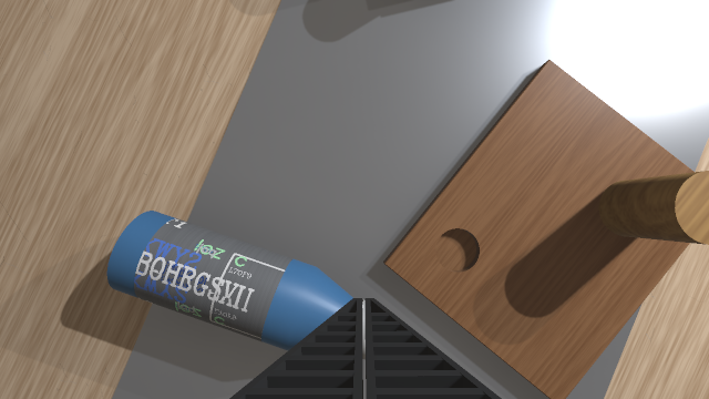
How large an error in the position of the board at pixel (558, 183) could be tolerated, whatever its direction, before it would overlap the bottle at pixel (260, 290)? 21mm.
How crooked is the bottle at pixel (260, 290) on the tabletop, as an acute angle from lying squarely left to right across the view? 19°.
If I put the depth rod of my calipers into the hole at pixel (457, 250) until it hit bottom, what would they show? 7mm.
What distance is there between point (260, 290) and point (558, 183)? 181mm.
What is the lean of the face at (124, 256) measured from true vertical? 87°.
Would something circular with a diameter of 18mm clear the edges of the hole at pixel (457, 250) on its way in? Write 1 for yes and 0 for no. 1
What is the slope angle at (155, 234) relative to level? 42°.
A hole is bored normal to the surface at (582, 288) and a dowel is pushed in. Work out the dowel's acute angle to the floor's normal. 0°.
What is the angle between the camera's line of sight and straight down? 2°.
